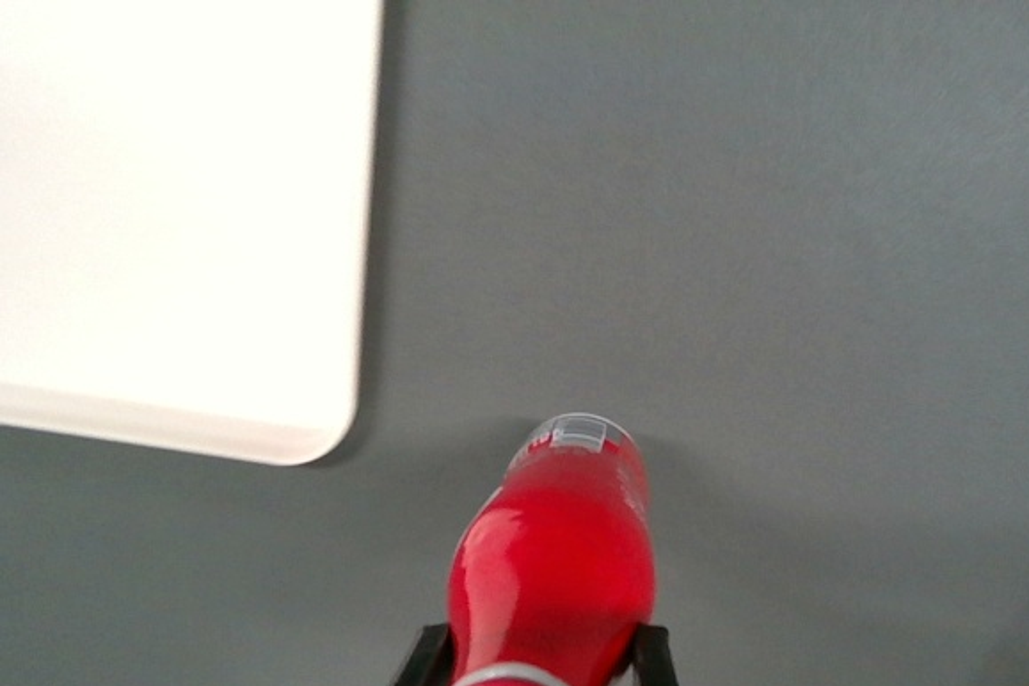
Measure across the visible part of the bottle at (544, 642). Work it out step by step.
Real size ≈ 3.8 cm
Edge pixels: (449, 622), (623, 659)
Size in the image = sqrt((623 - 449)^2 + (659 - 622)^2) = 178 px
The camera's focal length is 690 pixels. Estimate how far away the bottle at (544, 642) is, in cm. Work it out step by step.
Depth = focal length * real size / size in the image = 690 * 3.8 / 178 = 14.7 cm
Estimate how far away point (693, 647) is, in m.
0.350
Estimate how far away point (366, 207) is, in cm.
30.7
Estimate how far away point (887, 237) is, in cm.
30.3
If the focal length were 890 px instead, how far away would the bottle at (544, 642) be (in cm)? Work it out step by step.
Depth = focal length * real size / size in the image = 890 * 3.8 / 178 = 19.0 cm
